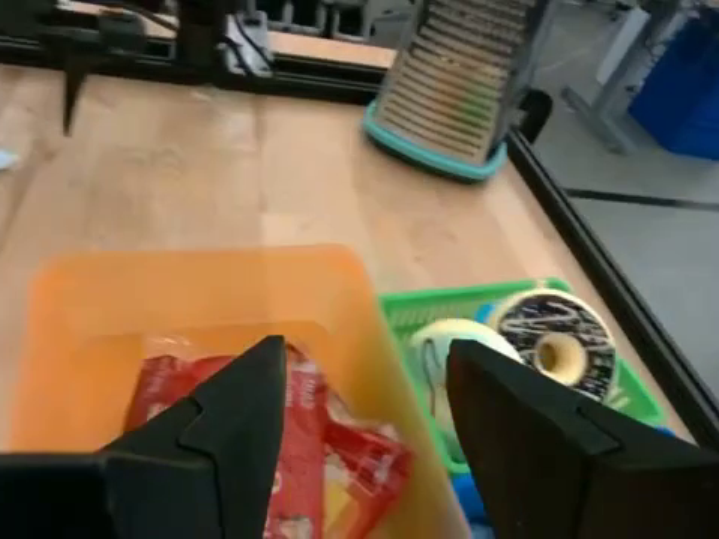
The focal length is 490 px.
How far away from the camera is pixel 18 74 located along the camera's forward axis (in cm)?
46.3

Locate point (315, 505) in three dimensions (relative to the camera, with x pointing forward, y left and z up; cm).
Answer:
(21.3, 2.0, -10.4)

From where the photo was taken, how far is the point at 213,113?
504mm

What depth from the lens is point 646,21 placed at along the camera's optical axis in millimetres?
2592

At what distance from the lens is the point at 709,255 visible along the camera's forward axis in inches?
86.81

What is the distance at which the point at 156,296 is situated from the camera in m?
0.292

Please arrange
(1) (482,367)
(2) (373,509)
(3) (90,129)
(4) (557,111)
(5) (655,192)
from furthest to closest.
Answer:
(4) (557,111)
(5) (655,192)
(3) (90,129)
(2) (373,509)
(1) (482,367)

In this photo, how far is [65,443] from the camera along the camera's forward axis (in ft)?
0.811

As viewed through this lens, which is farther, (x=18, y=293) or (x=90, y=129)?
(x=90, y=129)

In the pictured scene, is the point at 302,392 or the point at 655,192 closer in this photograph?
the point at 302,392

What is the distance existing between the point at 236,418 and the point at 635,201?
2684 mm

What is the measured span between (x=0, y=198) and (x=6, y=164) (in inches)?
1.63

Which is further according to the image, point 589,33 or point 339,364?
point 589,33

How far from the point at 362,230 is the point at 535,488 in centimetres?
37.0

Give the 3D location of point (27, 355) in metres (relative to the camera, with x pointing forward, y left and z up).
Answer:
(0.212, 0.154, -0.040)

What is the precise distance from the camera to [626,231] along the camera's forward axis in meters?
2.177

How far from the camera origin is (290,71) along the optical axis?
0.578 m

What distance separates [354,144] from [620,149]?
8.639ft

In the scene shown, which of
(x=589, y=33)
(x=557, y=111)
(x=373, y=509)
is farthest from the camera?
(x=589, y=33)

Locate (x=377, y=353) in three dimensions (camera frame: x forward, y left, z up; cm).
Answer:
(28.3, -1.0, -4.9)

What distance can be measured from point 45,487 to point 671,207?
2842 millimetres

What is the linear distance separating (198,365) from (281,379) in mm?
163

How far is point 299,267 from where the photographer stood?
31.0cm
